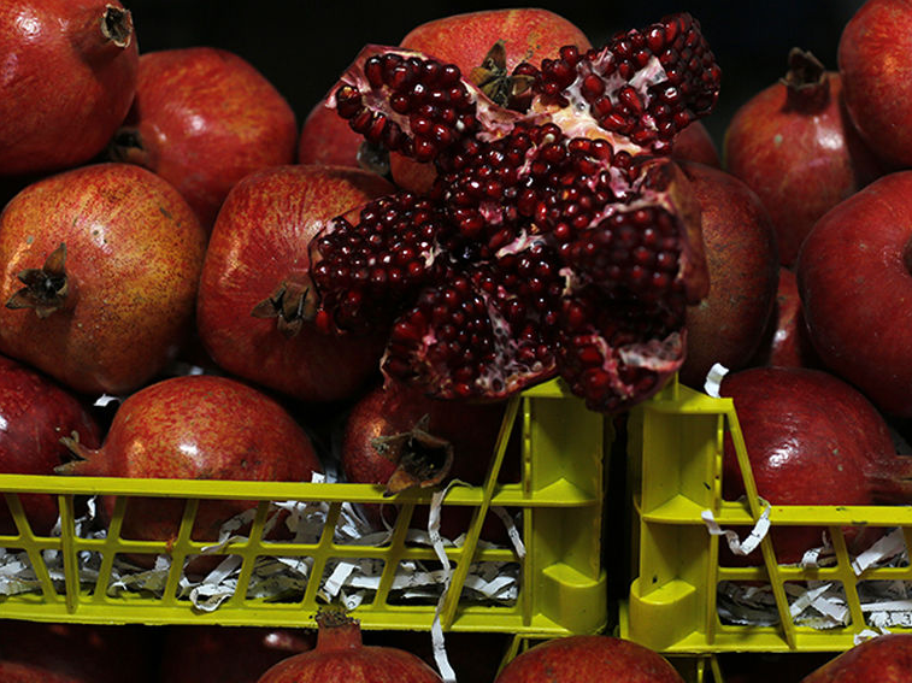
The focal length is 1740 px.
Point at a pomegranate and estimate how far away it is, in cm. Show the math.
Location: (527, 219)
Edge pixels: (335, 329), (717, 83)
Apparent size = √((717 − 335)² + (329 − 83)²) = 454 px
Actual size ≈ 16.8 cm
Depth = focal length × actual size / apparent size = 1740 × 16.8 / 454 = 64.4 cm
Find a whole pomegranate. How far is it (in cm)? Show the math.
Location: (194, 451)
Edge pixels: (60, 471), (301, 428)
Apparent size = √((301 − 60)² + (471 − 428)²) = 245 px
Actual size ≈ 9.7 cm
Depth = focal length × actual size / apparent size = 1740 × 9.7 / 245 = 68.9 cm
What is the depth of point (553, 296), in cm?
63.4
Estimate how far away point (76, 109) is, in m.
0.74
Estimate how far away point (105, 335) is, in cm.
71.5
